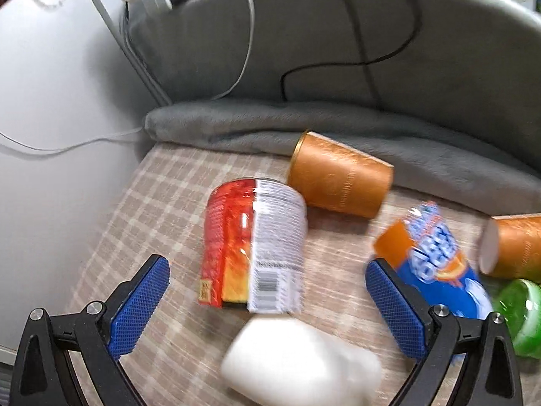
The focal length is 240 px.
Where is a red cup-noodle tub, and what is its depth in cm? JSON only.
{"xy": [256, 244], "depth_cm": 15.1}
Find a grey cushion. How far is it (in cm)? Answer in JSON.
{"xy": [316, 31], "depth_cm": 17.8}
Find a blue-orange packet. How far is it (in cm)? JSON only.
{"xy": [437, 260], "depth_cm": 12.4}
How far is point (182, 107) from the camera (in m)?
0.316
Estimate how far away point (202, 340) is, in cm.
19.0
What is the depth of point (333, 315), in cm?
17.9
